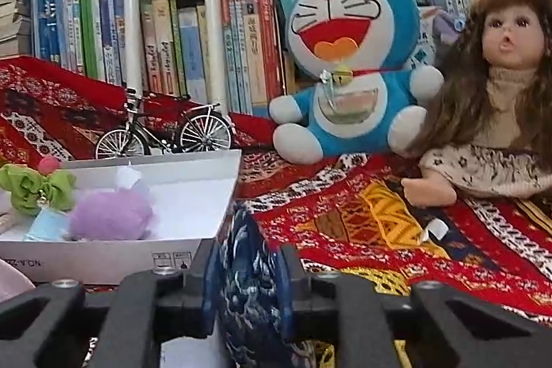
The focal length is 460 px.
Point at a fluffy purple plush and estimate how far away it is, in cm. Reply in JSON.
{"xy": [119, 214], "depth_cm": 36.0}
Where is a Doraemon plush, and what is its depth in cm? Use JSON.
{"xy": [352, 26], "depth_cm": 50.0}
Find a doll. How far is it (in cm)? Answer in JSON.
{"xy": [511, 124], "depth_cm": 38.6}
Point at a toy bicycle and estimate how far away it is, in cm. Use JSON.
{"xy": [201, 129], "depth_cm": 56.2}
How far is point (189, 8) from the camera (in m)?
0.65
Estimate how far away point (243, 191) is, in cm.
47.2
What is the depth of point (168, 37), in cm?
64.5
